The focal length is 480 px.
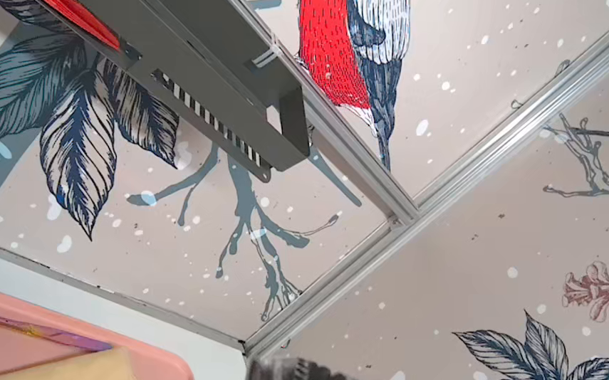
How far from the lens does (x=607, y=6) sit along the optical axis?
814 millimetres

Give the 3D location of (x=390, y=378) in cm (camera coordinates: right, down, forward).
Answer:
(14.6, 30.5, 80.5)

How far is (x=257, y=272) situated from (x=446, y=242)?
34.6 centimetres

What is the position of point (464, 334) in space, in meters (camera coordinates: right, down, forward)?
(0.256, 0.221, 0.768)

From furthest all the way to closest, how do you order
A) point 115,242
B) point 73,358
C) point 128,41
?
point 115,242, point 73,358, point 128,41

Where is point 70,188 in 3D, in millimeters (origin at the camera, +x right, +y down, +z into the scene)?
(-314, 0, 636)

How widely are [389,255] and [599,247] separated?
0.34m

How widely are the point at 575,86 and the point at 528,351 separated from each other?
0.43m

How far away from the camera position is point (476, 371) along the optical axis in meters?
0.73

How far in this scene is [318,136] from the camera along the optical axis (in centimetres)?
74.7

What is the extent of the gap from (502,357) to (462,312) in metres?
0.09

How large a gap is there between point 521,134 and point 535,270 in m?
0.23

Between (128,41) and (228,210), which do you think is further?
(228,210)

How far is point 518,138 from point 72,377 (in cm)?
77.7

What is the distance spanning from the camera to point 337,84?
70.4cm

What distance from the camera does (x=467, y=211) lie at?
86.6 centimetres

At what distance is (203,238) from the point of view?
78.0 centimetres

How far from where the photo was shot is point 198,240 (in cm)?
77.9

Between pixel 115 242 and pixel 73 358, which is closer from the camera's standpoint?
pixel 73 358

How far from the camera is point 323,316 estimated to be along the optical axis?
94.4cm

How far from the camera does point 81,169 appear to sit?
0.63 m

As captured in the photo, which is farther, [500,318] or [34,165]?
[500,318]

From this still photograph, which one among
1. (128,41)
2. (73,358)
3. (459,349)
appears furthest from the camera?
(459,349)
